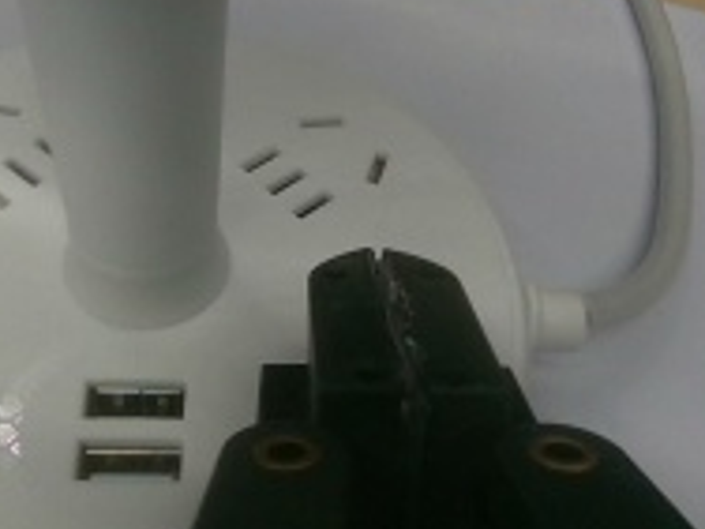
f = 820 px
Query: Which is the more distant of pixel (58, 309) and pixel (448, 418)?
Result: Farther: pixel (58, 309)
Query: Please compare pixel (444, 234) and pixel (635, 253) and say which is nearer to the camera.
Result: Should be pixel (444, 234).
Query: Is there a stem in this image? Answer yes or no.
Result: Yes
